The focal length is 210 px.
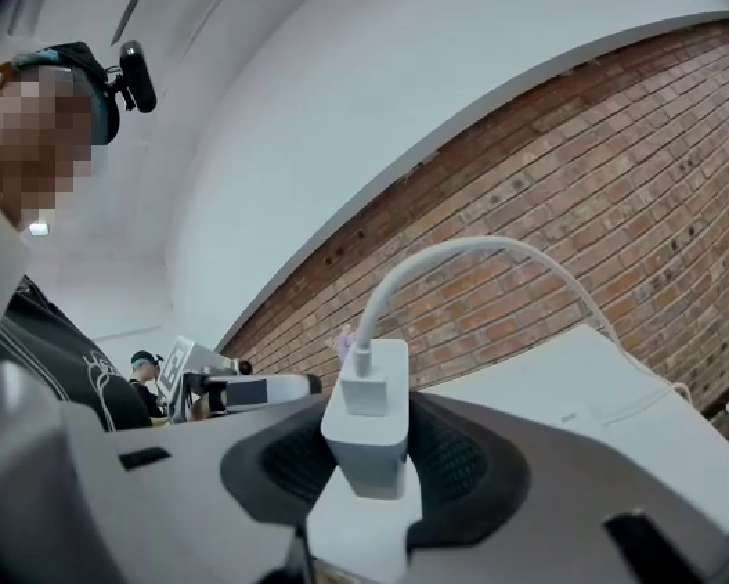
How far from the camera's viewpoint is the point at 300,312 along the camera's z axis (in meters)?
1.030

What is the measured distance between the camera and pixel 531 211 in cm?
49.0

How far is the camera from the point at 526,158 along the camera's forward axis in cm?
46.9

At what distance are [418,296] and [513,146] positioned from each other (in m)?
0.589

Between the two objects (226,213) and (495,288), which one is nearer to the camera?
(495,288)

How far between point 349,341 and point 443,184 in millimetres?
603

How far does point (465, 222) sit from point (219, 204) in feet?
4.602

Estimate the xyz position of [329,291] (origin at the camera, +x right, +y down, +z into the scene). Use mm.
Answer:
(-152, -3, 913)

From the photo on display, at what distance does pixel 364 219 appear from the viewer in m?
0.785

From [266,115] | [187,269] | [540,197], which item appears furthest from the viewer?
[187,269]

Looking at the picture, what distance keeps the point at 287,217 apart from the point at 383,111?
53.2 cm

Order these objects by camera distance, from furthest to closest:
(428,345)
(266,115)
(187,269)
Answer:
(187,269) > (266,115) > (428,345)

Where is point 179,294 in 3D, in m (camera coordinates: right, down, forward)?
(-2.015, 0.022, 1.864)

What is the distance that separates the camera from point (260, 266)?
935 millimetres

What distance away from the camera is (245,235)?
0.985 metres

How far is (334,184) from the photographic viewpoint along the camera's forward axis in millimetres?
667

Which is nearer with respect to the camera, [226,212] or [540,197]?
[540,197]

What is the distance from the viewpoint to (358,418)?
82 millimetres

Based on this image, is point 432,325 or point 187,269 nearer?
point 432,325

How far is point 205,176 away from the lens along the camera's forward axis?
1266 mm

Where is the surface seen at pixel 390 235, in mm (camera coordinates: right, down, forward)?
(94, -203, 737)

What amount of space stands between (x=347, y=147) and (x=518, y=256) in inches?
25.40

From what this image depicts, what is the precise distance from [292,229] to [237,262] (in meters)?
0.499
